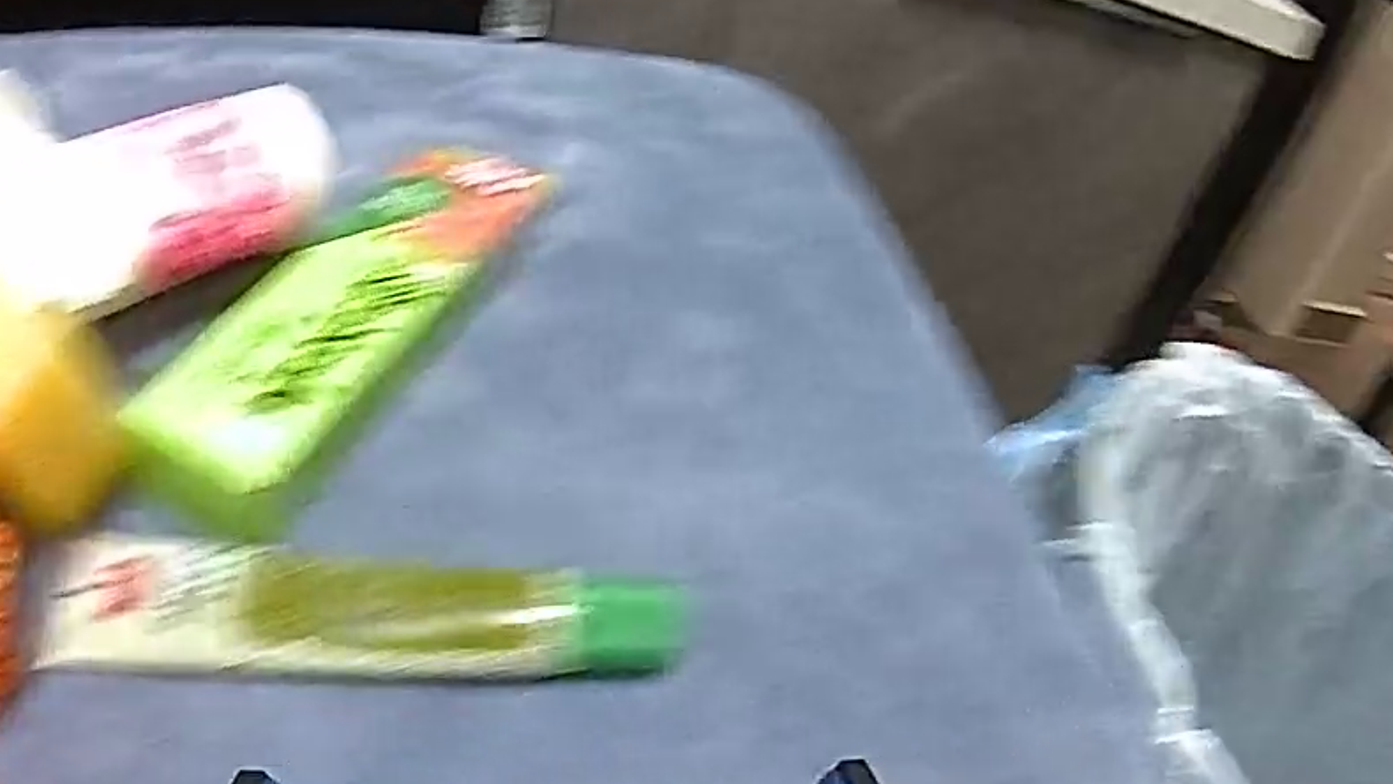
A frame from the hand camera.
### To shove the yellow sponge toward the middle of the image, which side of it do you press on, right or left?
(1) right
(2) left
2

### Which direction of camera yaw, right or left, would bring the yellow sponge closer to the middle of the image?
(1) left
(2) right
1

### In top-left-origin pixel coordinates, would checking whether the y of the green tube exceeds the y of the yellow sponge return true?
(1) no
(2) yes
2

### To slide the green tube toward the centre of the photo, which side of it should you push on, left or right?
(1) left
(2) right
1

